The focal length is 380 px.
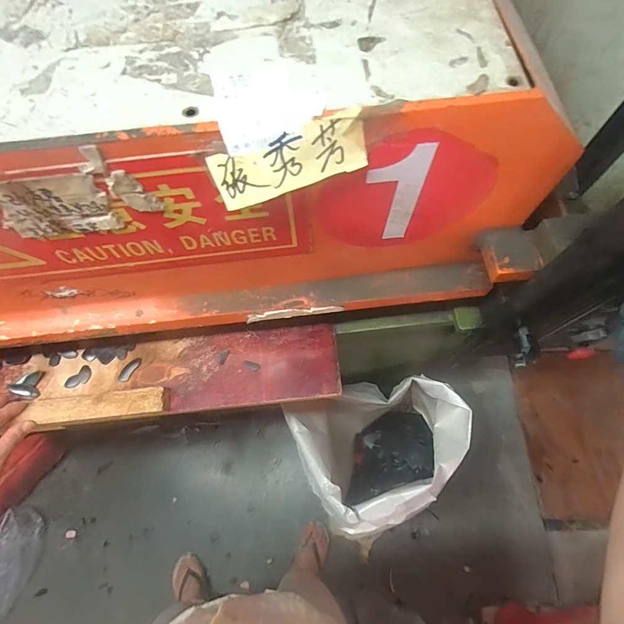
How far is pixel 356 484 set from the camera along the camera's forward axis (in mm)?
1205

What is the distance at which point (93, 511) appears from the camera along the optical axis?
1.266m

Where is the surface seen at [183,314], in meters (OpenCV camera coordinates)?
(-0.148, 0.003, 0.436)

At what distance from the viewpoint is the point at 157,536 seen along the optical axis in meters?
1.223

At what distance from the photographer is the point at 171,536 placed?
48.07 inches

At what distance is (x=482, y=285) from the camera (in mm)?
442

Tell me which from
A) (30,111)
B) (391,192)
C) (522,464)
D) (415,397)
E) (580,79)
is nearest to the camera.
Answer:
(30,111)

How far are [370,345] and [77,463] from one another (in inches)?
45.89

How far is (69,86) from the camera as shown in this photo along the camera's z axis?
24.6 cm

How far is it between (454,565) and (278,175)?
132.1cm

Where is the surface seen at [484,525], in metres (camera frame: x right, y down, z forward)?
(0.535, 0.662, 1.173)

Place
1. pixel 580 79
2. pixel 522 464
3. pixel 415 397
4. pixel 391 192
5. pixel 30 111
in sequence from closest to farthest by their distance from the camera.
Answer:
pixel 30 111, pixel 391 192, pixel 580 79, pixel 415 397, pixel 522 464

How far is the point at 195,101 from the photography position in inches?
9.43

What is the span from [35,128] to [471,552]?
1411 mm

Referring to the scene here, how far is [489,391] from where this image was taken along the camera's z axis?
50.83 inches

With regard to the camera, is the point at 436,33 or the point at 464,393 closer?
the point at 436,33

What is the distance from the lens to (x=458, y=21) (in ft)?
0.861

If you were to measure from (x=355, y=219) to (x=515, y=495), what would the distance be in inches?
49.20

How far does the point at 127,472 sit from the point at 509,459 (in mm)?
1280

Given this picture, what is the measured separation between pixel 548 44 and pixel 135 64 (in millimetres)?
495

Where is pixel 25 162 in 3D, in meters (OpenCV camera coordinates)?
(-0.181, -0.094, 0.239)

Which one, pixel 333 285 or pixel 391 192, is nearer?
pixel 391 192

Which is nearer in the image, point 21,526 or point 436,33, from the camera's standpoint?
point 436,33
